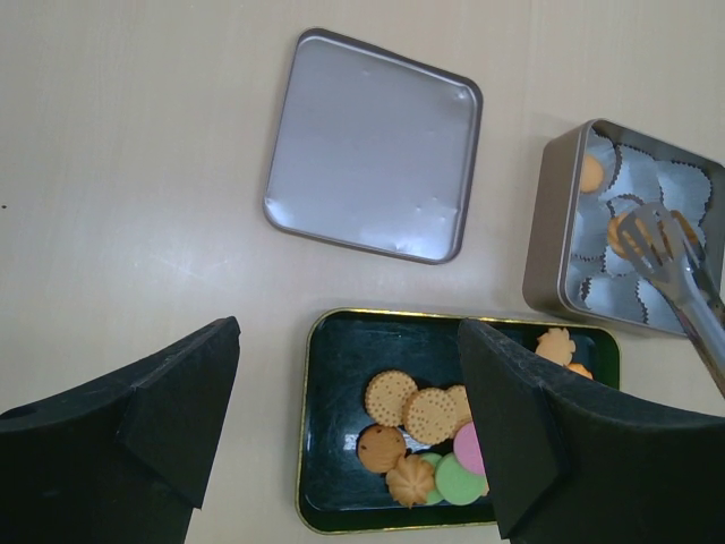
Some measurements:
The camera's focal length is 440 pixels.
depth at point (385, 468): 382 millimetres
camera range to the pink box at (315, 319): not found
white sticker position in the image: not in view
